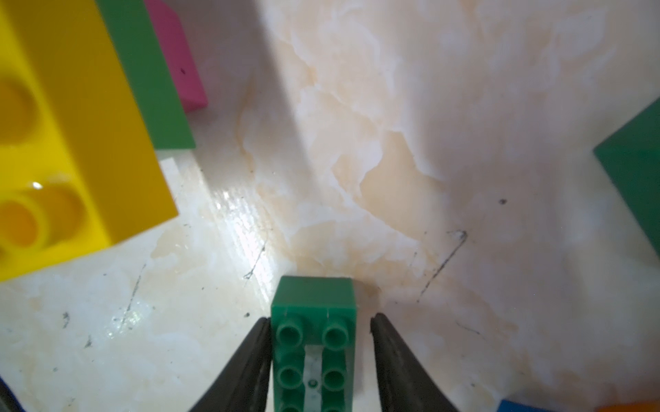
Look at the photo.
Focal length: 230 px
whats the distance gripper tips -> the green brick seen at (312, 308)
In cm, please.
=> 1.9
